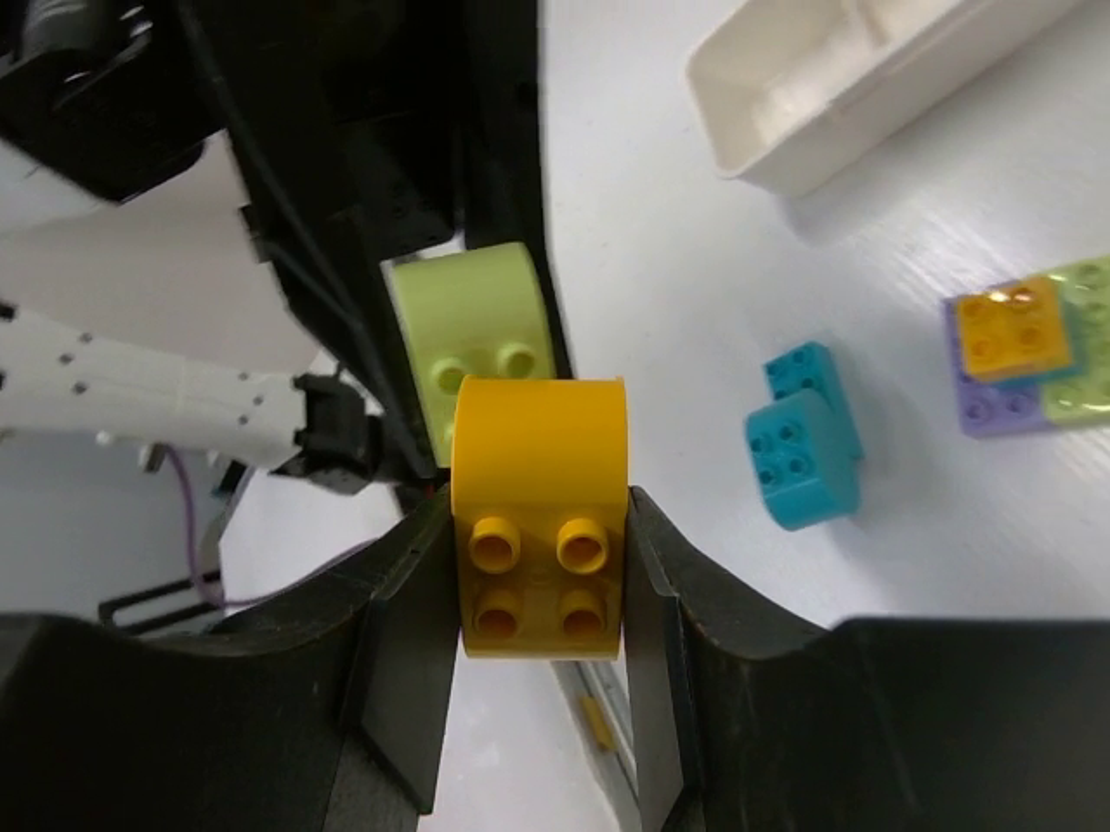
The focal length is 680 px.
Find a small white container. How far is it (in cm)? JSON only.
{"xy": [868, 78], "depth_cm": 31.3}
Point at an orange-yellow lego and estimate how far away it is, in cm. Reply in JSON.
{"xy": [540, 510], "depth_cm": 12.2}
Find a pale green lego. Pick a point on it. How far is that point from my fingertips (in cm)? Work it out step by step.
Where the fingertips would meet: pixel (543, 498), depth ≈ 14.9 cm
Pale green lego: pixel (470, 331), depth ≈ 16.2 cm
Forward = object depth - fingertip depth = 16.2 - 14.9 = 1.3 cm
Right of the fingertips ≈ -1.8 cm
Down from the fingertips ≈ -3.8 cm
Total distance = √(forward² + right² + down²) = √(1.3² + (-1.8)² + (-3.8)²) = 4.4 cm
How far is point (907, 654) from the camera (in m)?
0.033
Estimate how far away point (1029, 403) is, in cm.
27.6
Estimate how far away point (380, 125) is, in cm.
18.4
